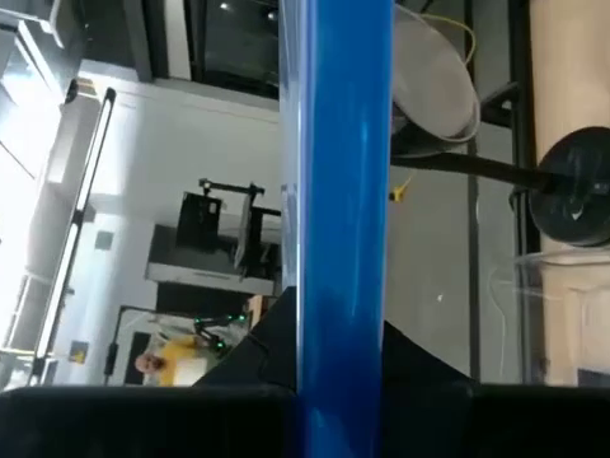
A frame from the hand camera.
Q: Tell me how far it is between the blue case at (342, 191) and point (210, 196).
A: I'd say 148.3 inches.
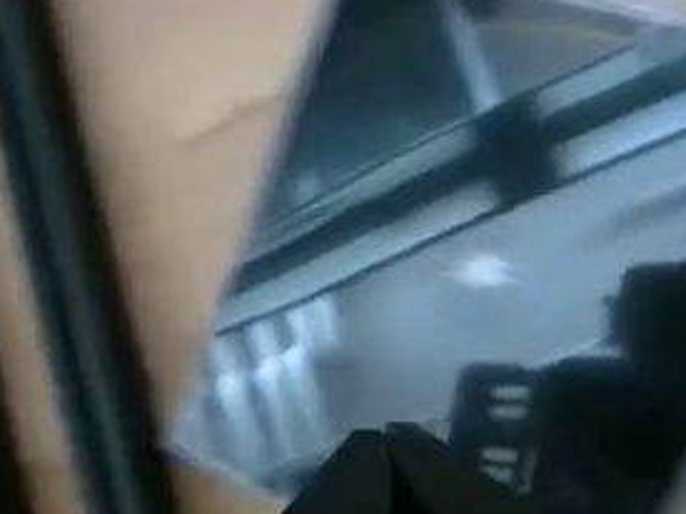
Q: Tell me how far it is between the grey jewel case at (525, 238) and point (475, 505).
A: I'd say 4.9 inches.
